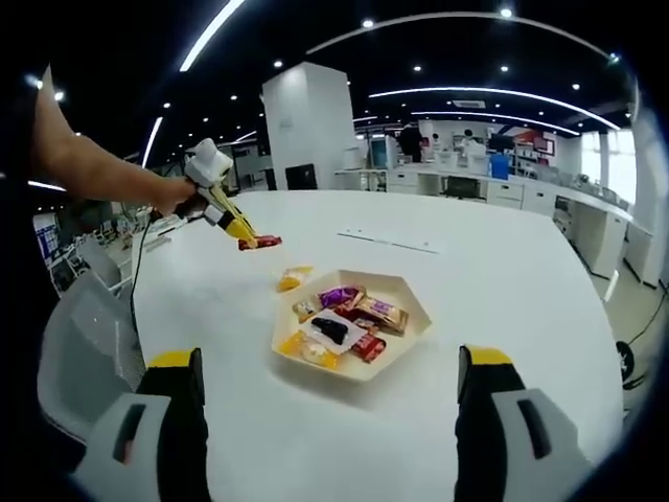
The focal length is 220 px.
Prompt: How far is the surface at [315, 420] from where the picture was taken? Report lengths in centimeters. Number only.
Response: 17.7

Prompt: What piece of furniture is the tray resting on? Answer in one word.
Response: Table

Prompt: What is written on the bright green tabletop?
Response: The tabletop is white, not bright green, and no writing can be seen on it.

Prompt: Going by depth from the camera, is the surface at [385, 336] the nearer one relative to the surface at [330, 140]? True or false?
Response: true

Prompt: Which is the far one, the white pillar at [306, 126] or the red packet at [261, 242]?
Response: white pillar

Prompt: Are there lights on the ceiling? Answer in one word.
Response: Yes

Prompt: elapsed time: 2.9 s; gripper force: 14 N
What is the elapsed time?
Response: The elapsed time is 2.9 s.

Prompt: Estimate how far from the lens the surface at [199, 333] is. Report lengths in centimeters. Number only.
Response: 30.9

